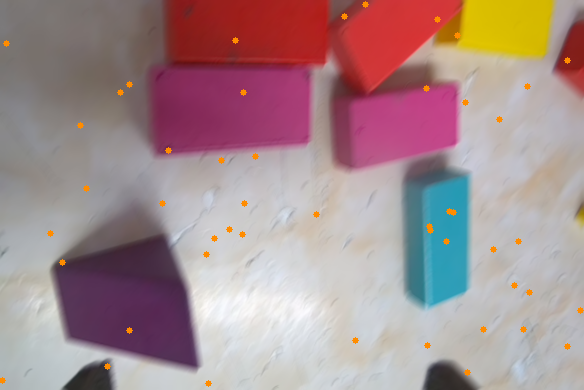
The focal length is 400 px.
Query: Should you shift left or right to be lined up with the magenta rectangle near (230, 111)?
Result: left
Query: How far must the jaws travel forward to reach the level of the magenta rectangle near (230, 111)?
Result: 7.7 centimetres
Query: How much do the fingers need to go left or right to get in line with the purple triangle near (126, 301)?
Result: left by 4.5 centimetres
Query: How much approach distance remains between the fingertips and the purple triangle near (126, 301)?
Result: 3.7 centimetres
